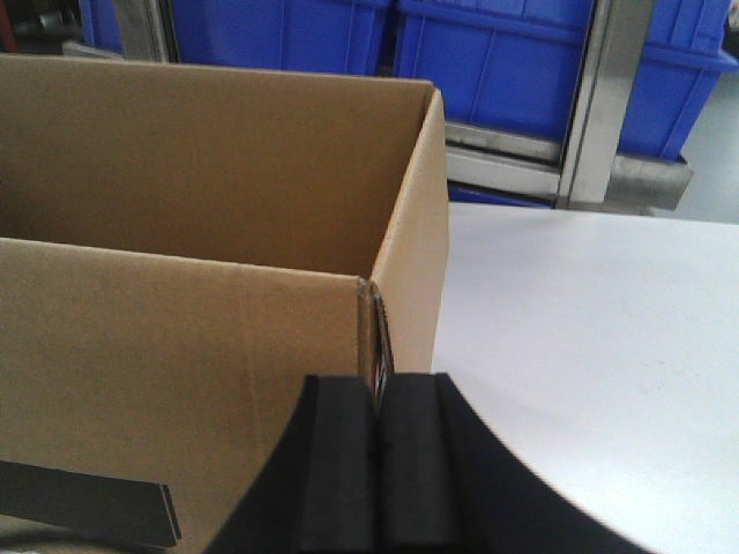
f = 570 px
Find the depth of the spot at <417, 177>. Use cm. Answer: 25.2 centimetres
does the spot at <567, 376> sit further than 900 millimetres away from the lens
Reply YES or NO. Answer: NO
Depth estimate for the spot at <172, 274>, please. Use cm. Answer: 17.9 centimetres
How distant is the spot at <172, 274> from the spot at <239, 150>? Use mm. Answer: 299 millimetres
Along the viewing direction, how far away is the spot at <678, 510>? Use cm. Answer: 41.2 centimetres
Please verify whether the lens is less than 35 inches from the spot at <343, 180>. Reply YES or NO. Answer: YES
